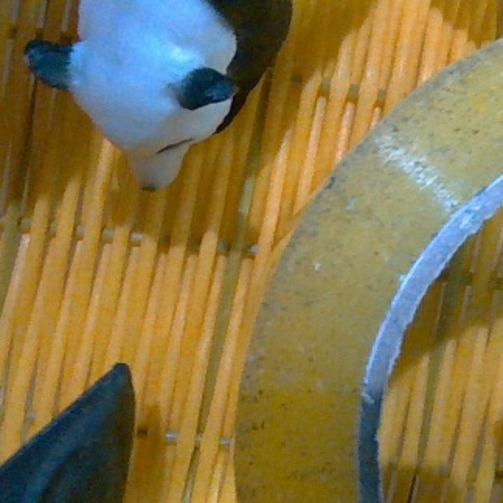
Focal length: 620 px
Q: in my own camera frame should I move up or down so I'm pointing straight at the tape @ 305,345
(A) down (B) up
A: B
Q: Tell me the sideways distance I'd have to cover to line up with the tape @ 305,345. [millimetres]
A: Left by 5 millimetres
